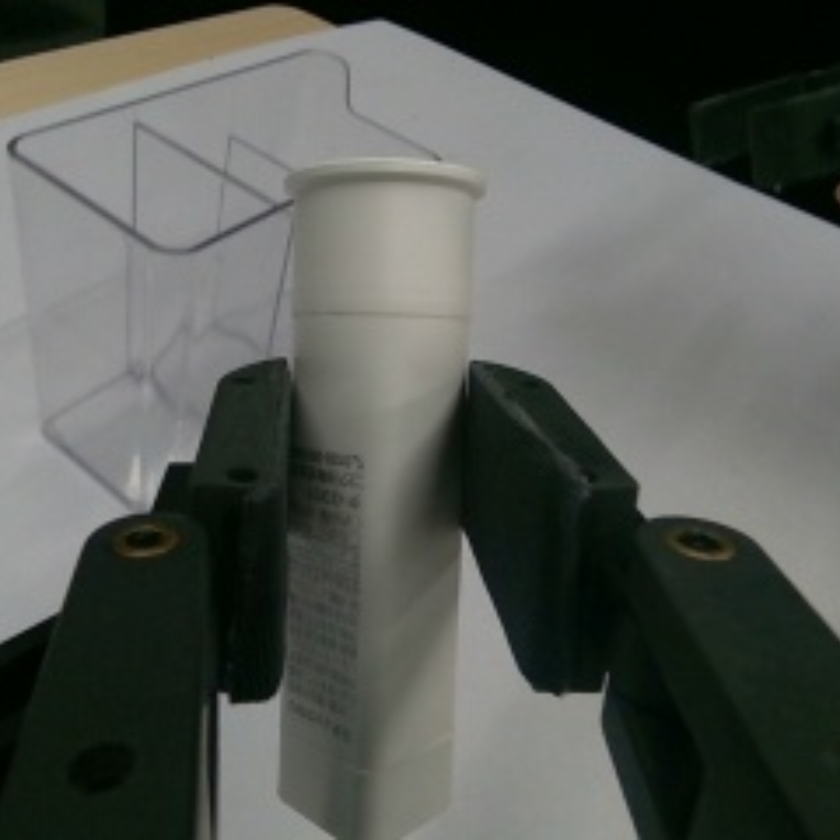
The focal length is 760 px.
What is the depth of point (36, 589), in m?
0.22
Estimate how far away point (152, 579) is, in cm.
6.6
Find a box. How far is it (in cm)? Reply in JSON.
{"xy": [148, 183], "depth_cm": 22.0}
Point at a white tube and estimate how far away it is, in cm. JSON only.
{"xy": [383, 208], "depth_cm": 9.0}
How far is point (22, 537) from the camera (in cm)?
22.6
